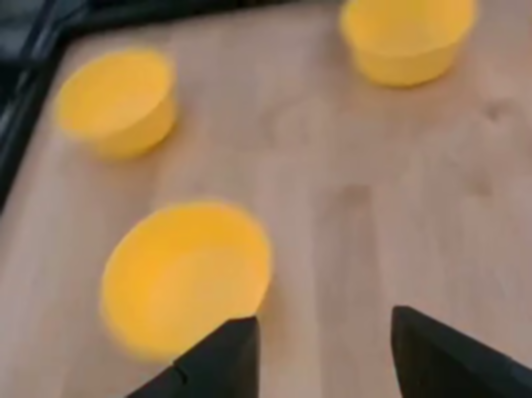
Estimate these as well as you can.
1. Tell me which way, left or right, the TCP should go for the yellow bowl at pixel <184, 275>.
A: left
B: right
A
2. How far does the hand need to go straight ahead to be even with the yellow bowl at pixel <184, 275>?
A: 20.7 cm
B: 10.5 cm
A
